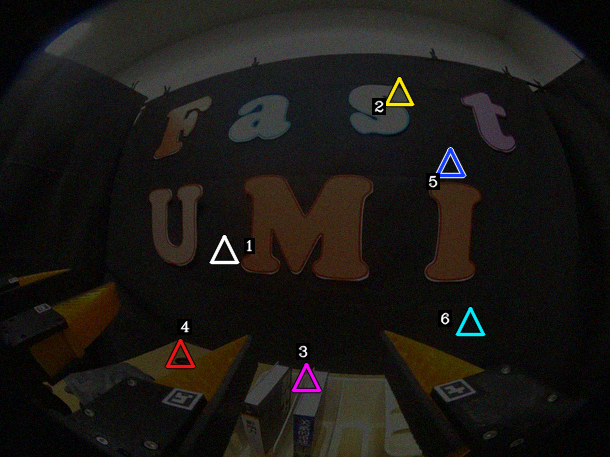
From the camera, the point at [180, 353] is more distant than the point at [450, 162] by 121 mm.
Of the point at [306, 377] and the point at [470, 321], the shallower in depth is the point at [306, 377].
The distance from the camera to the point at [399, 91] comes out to 601 mm.
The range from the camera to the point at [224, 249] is 714 mm.
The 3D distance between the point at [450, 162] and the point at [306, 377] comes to 705 mm.
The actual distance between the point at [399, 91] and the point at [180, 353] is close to 1275 mm.
